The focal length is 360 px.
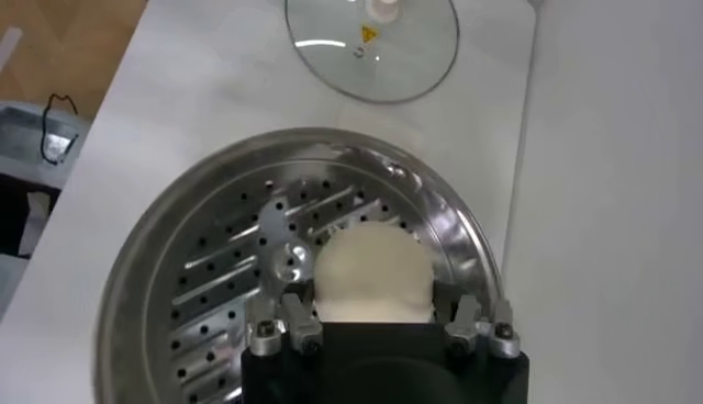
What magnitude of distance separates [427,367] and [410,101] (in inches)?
19.03

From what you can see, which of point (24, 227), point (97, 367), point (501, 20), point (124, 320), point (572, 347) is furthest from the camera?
point (24, 227)

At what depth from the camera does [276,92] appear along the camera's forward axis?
514mm

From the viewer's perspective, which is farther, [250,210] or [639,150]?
[639,150]

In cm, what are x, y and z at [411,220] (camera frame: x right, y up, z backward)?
(5.5, -1.6, -35.5)

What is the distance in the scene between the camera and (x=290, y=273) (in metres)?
0.326

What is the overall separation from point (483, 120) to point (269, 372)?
545mm

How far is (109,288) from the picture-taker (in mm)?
235

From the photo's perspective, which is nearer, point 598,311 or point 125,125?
point 598,311

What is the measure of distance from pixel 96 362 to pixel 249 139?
0.177 meters

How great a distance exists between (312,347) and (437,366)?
0.049 meters

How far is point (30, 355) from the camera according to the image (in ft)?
1.303

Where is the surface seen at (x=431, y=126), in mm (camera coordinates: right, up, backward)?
(117, 119, -558)

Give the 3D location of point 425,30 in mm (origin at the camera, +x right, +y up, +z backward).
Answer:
(113, 280, -578)

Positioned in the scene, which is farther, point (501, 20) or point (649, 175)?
point (501, 20)

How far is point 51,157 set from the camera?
966 mm

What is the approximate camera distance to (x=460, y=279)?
324 mm

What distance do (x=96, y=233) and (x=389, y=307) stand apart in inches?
15.72

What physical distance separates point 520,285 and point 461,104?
11.46 inches

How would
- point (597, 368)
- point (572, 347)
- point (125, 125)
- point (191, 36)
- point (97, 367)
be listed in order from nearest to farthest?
point (97, 367), point (597, 368), point (572, 347), point (125, 125), point (191, 36)

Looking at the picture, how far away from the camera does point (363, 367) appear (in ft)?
0.427

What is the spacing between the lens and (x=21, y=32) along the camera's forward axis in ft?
3.839

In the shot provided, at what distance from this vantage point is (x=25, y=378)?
39.3 cm
